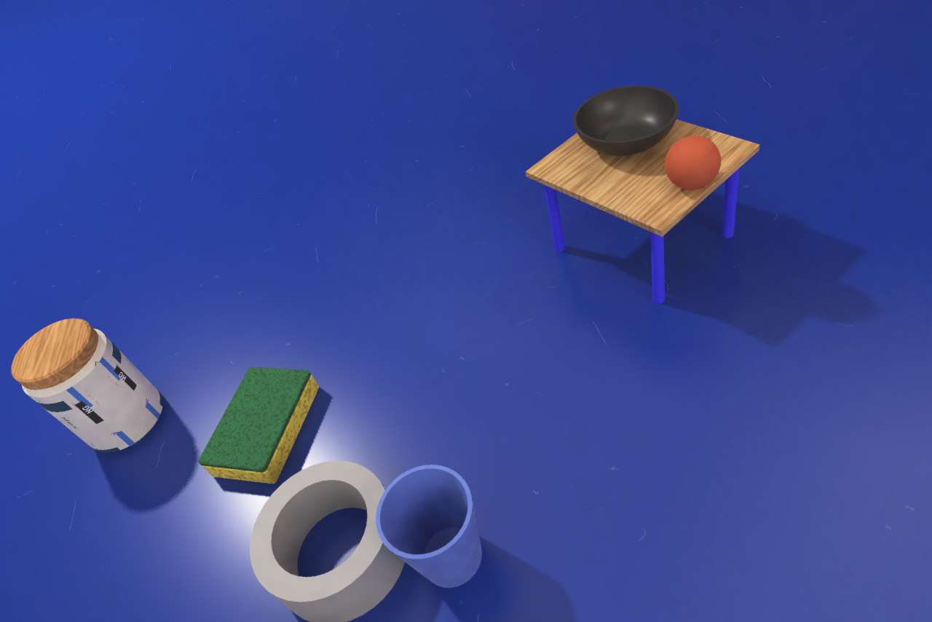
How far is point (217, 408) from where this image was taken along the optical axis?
66.2 cm

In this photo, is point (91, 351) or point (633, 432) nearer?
point (633, 432)

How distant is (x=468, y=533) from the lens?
437mm

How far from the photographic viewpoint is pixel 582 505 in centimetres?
50.4

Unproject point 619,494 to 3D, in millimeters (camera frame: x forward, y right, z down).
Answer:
(502, 119, 142)

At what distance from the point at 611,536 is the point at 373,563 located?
0.572 feet

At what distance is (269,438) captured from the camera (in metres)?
0.585

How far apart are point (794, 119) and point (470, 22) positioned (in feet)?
2.020

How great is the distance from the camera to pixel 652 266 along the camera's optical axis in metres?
0.591

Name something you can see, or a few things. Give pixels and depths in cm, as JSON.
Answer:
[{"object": "sponge", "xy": [260, 424], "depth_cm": 59.7}]

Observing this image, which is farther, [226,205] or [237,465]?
[226,205]

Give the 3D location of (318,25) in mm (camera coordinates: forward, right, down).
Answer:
(1318, -298, -578)

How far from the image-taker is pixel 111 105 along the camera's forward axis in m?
1.280

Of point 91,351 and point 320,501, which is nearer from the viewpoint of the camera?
point 320,501

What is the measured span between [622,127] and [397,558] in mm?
447

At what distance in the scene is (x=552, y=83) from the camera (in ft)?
3.109

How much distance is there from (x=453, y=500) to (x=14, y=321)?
2.290 feet

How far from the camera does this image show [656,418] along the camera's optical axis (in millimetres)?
540
